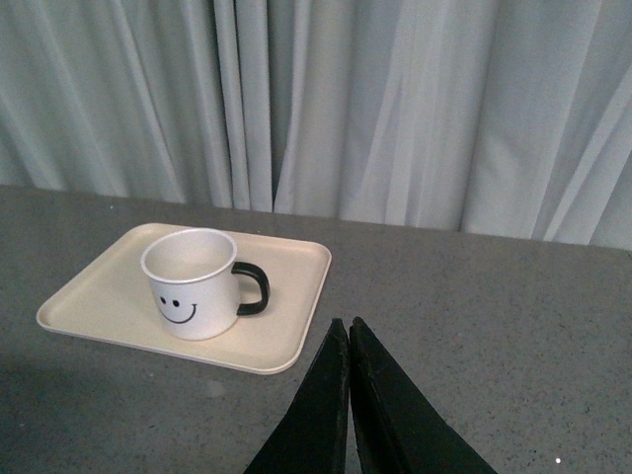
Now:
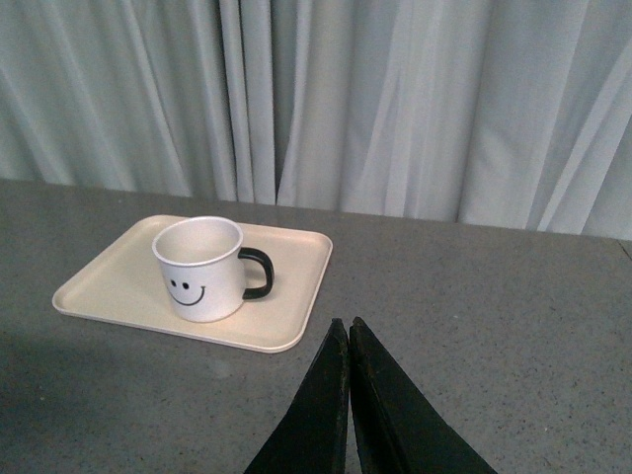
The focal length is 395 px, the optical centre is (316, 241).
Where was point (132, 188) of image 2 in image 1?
[125, 193]
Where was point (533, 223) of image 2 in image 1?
[539, 233]
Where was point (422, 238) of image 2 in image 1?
[424, 248]
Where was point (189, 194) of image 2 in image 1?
[183, 200]
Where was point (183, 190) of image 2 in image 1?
[177, 195]
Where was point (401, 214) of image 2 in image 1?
[402, 223]
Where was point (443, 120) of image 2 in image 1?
[447, 126]
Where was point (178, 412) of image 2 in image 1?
[166, 440]
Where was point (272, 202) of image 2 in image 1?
[268, 210]
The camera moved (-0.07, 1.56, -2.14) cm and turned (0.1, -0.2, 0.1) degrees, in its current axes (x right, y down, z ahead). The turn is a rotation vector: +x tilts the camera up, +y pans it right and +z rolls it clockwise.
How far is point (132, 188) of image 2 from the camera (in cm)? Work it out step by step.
Same point in image 1: (125, 193)
Lens distortion: small
With the camera's turn undone = (125, 193) rotated by (-0.1, 0.2, -0.1) degrees = (127, 194)
Disparity in y = 194 - 188 = 6 px, too small to triangulate
Depth: about 74.8 cm
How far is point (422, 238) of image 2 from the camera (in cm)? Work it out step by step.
Same point in image 1: (424, 248)
Lens distortion: small
With the camera's turn undone = (424, 248) rotated by (-0.1, 0.2, -0.1) degrees = (425, 249)
Disparity in y = 249 - 238 = 11 px
Pixels from centre = 249 - 241 = 8 px
Depth = (focal length * move down - pixels from centre * move ahead) / disparity = (395 * 1.56 - 8 * (-2.14)) / 11 = (616.2 - (-17.12)) / 11 = 633.32 / 11 = 57.6 cm
